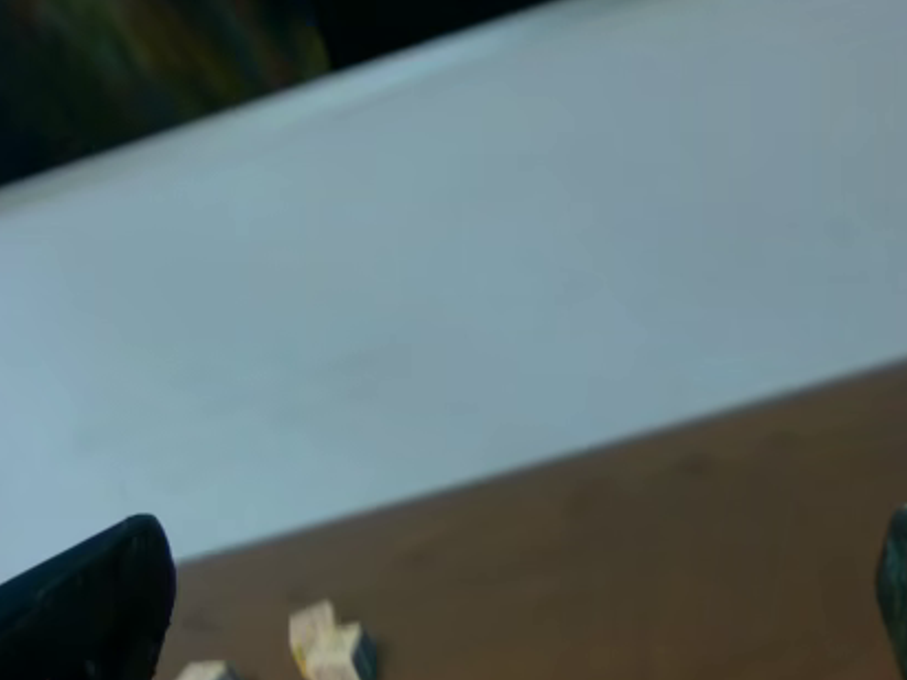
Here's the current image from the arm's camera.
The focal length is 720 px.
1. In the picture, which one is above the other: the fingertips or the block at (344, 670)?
the fingertips
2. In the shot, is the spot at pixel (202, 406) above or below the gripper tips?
above
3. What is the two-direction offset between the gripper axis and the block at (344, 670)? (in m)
0.102 to the left / 0.303 down
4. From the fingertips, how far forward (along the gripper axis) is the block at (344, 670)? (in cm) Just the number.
22.9
